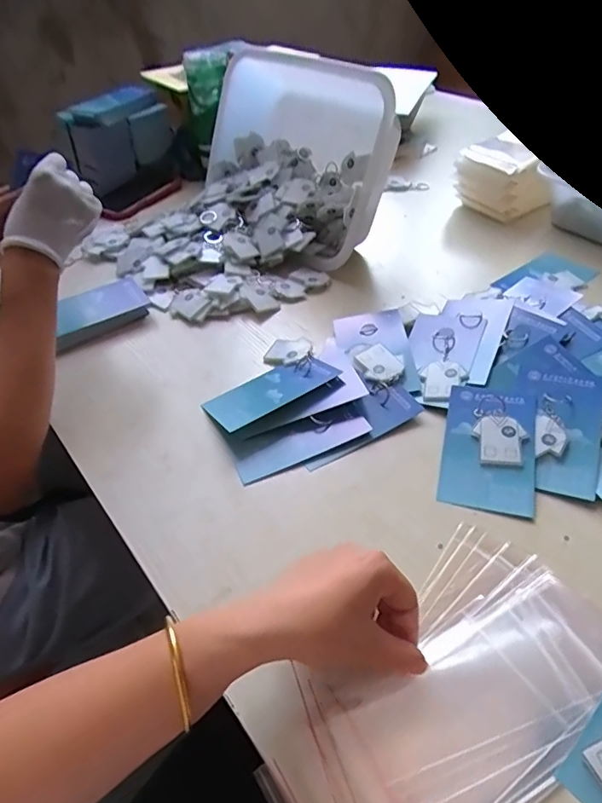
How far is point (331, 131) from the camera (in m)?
0.741
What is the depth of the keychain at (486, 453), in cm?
47.9
